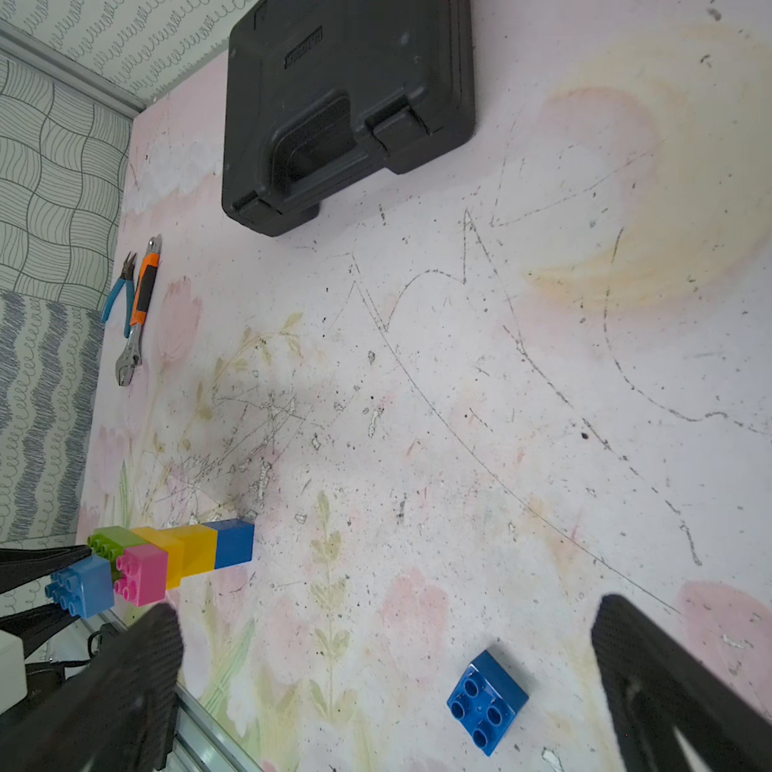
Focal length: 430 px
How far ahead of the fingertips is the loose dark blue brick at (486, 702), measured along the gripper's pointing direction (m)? ~0.078 m
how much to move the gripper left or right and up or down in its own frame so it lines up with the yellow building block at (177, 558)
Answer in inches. Left by 6.3 in / down by 7.1 in
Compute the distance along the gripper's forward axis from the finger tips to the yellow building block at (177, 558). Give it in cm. ~17.8 cm
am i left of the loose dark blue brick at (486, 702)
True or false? True
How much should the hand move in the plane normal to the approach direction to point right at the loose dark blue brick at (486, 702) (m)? Right by 0.057 m / down by 0.171 m
